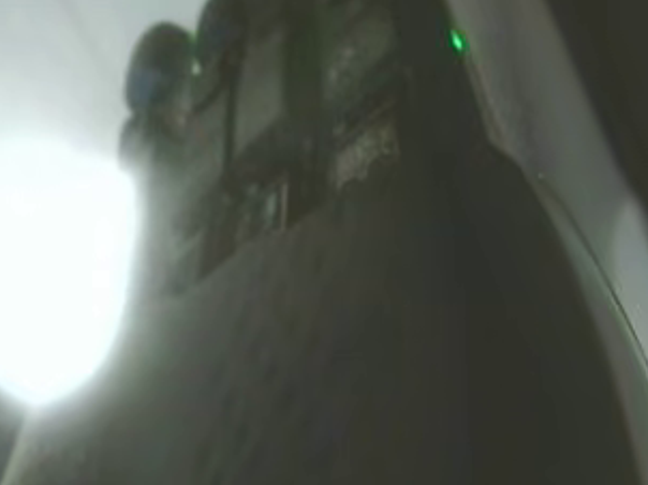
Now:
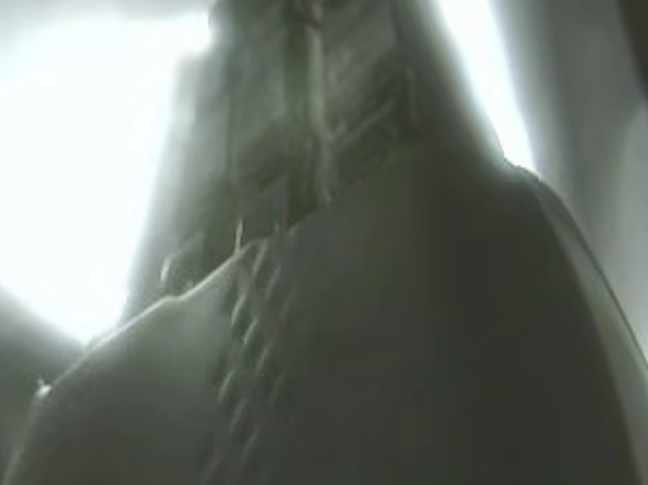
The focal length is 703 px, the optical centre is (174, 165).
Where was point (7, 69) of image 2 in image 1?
[8, 185]
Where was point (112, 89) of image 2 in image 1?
[108, 201]
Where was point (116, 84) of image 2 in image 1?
[112, 197]
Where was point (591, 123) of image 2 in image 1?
[577, 219]
